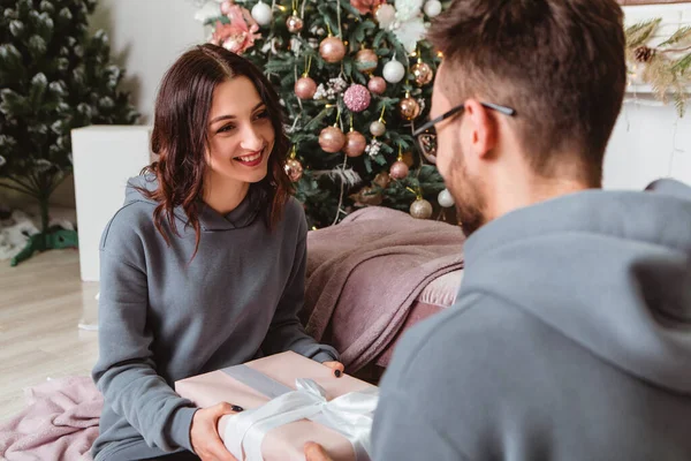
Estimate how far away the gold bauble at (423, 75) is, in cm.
278.9
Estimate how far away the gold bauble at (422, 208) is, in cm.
288.1
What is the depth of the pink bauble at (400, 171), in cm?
282.8
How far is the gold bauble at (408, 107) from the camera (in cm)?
278.7
